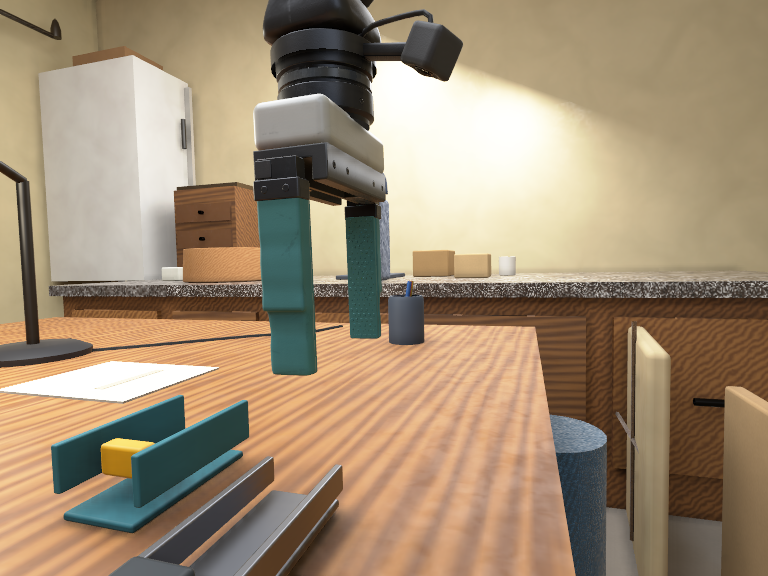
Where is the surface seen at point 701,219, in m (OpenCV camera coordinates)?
(1.916, -0.413, 2.752)

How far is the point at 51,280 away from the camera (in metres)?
3.549

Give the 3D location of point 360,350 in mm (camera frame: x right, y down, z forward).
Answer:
(-60, 160, 1171)

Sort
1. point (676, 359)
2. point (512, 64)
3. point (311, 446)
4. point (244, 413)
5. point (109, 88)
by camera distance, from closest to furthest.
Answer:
1. point (244, 413)
2. point (311, 446)
3. point (676, 359)
4. point (512, 64)
5. point (109, 88)

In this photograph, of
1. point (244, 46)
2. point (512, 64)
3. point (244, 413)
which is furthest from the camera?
point (244, 46)

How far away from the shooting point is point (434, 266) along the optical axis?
2.721 metres

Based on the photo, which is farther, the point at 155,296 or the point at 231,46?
the point at 231,46

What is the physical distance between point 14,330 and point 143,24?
3.274 metres

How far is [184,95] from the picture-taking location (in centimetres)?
367.8

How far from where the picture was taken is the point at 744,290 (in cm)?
163.0

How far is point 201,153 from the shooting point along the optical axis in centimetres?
375.8

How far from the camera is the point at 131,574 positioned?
0.246 m

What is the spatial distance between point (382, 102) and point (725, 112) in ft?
6.986

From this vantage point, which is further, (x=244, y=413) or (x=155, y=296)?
(x=155, y=296)

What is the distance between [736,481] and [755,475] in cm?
12.8

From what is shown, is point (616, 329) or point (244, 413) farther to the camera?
point (616, 329)

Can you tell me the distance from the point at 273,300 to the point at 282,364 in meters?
0.036

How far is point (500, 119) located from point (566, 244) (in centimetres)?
94.3

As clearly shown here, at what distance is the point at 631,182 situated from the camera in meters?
2.850

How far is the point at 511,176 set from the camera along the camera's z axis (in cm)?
305.7

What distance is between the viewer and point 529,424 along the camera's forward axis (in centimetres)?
62.2

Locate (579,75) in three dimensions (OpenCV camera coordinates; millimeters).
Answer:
(1243, -1351, 2899)

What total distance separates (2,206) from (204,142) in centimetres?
147.7
